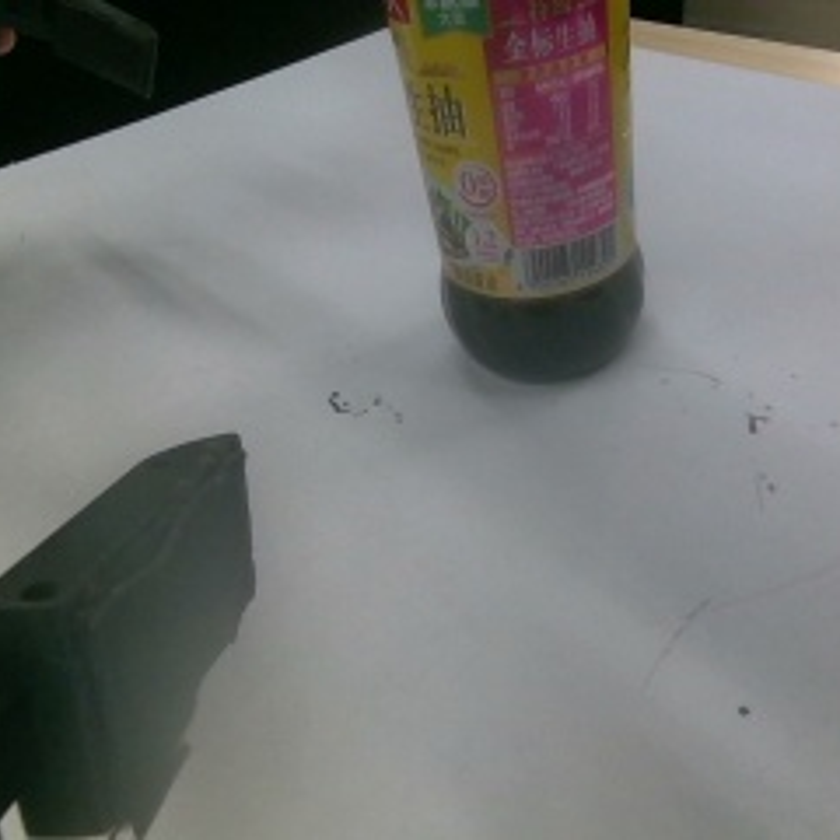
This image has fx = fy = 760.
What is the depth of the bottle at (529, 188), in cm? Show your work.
Physical size ≈ 5.5 cm
Opposite edges: (427, 194), (630, 183)
Size in the image = √((630 − 427)² + (194 − 183)²) = 203 px
Distance = focal length × physical size ÷ size in the image = 760 × 5.5 ÷ 203 = 20.6 cm
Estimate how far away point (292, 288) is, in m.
0.310
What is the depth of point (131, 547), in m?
0.060
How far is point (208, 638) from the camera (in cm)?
7.0
